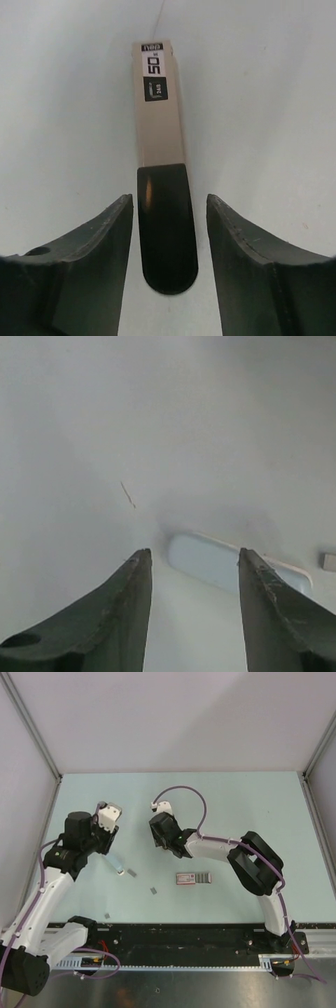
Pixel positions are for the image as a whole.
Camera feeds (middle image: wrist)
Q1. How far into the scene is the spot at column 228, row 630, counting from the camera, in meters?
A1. 0.321 meters

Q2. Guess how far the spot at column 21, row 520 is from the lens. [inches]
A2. 15.0 inches

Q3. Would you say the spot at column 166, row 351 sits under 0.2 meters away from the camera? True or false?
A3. false

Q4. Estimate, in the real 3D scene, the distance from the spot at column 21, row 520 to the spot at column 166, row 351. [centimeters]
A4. 19.2 centimeters

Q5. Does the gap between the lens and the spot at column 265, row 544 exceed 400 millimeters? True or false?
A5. false

